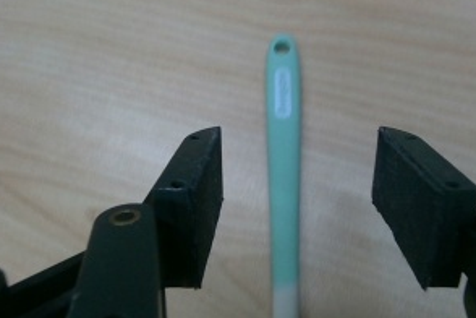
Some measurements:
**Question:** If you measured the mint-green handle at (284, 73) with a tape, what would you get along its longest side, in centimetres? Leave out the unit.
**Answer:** 10.7

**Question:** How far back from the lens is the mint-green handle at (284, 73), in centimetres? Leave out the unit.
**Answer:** 15.6

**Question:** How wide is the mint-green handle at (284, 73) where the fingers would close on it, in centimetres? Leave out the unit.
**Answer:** 1.3

